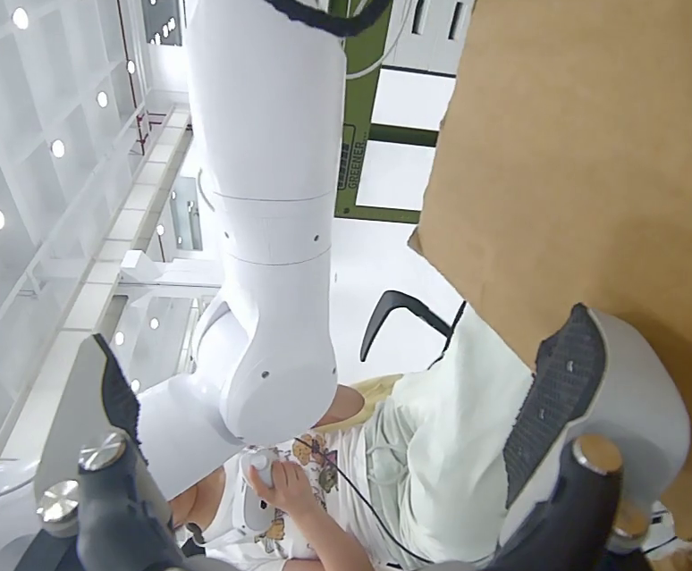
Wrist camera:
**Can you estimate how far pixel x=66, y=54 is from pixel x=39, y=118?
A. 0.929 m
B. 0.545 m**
A.

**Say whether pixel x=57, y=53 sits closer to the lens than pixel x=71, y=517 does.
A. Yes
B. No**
B.

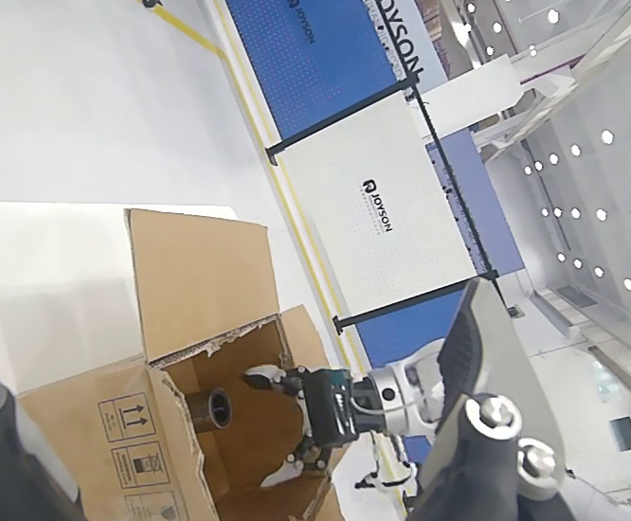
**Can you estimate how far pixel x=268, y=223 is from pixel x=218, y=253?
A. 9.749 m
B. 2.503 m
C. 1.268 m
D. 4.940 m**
B.

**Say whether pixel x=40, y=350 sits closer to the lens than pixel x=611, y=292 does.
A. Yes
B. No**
A.

